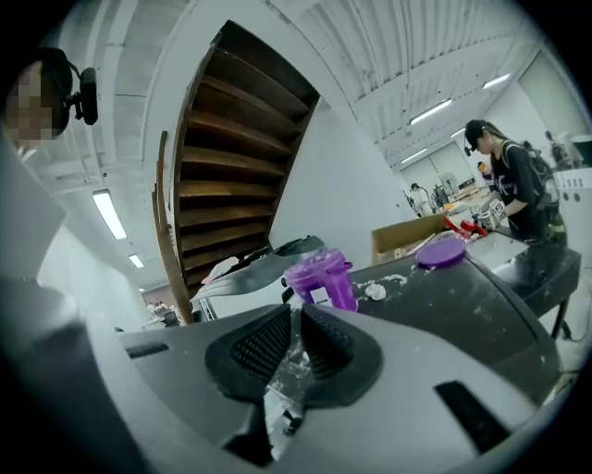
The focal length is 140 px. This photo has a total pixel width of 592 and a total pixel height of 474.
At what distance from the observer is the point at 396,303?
257mm

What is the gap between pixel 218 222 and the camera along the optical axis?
4.372ft

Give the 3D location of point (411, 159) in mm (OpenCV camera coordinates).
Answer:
(4261, -2741, 3889)

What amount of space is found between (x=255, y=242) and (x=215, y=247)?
627 millimetres

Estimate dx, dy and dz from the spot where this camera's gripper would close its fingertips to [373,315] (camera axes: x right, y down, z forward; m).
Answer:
(0.182, 0.129, 0.157)

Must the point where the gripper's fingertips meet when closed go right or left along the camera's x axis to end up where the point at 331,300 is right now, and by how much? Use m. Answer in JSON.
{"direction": "right", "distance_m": 0.088}

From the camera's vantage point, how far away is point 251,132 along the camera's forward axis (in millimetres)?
1074

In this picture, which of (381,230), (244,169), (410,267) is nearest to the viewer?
(410,267)

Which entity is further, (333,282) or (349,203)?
(349,203)

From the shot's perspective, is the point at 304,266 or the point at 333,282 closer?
the point at 333,282

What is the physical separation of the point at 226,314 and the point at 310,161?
1652mm

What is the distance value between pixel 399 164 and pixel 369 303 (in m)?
6.108

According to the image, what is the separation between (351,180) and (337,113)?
0.826m

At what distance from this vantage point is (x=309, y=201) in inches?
65.57

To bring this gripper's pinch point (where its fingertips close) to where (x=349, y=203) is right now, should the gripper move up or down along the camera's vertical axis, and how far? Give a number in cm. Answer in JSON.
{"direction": "up", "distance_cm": 39.6}

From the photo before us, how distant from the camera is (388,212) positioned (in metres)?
1.304

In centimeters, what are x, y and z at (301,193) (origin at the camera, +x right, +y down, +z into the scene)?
(7.3, -50.0, 169.1)

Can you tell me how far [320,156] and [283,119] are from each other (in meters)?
0.573

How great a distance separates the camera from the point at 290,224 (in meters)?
1.868

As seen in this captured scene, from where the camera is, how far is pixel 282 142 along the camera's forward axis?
1.470m

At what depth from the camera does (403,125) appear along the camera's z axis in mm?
2338

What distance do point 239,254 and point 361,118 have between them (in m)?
2.869

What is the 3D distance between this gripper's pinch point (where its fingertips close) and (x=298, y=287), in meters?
0.215

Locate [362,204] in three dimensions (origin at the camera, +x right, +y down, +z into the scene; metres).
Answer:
(0.724, -0.325, 1.407)

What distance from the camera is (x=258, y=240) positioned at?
211.8 cm

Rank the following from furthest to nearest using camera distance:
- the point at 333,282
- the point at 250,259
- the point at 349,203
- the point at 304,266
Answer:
the point at 349,203 → the point at 250,259 → the point at 304,266 → the point at 333,282
